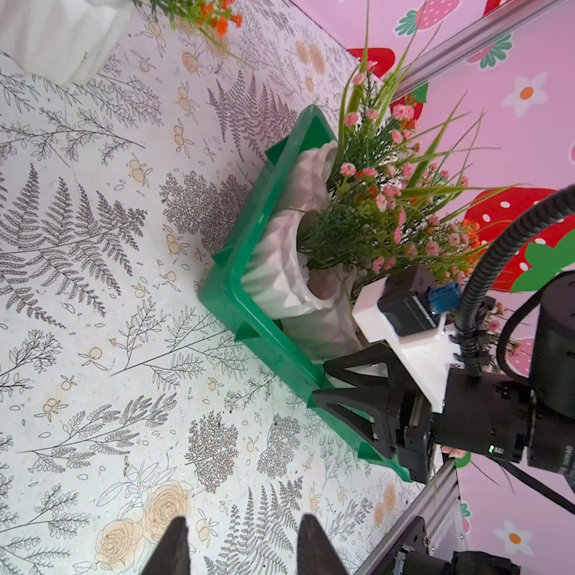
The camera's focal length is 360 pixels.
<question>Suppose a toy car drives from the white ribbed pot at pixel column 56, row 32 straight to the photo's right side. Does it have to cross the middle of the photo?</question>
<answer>Yes</answer>
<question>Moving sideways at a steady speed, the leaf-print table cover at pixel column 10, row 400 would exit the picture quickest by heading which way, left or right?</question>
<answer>Left</answer>
